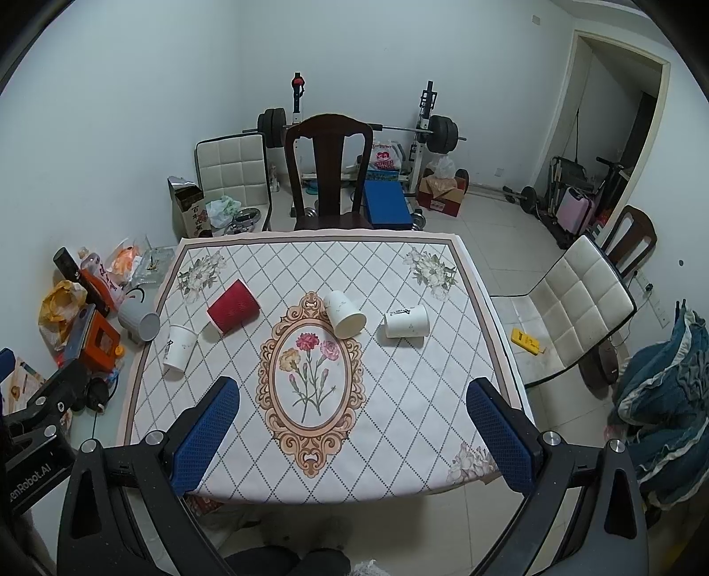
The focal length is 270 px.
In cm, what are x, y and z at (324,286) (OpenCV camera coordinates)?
(-6.8, -3.6, 67.7)

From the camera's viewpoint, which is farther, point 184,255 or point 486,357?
point 184,255

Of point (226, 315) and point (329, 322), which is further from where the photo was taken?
point (329, 322)

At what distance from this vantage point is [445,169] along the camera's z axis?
6.403 ft

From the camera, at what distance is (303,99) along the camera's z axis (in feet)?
5.75

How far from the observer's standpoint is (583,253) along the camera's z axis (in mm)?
788

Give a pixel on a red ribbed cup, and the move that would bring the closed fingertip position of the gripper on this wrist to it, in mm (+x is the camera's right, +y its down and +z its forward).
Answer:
(233, 306), offset (-255, -25, 419)

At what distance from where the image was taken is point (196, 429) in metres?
0.08

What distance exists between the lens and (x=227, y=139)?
1159 millimetres

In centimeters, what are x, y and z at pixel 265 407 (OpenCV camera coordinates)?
(-16.8, 20.7, 48.3)

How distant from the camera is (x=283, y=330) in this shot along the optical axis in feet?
1.95

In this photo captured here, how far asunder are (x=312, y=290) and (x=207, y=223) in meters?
0.86

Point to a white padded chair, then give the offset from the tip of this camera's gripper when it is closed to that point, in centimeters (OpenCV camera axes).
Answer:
(576, 305), offset (90.1, -1.9, 69.6)

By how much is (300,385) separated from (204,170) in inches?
53.54

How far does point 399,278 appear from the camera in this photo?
2.320 ft

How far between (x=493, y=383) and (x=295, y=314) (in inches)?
18.91

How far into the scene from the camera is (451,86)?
168.0 centimetres

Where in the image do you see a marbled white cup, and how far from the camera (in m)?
(344,313), 0.546 m

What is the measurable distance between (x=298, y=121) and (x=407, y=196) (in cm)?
114.4

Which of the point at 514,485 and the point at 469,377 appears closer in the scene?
the point at 514,485
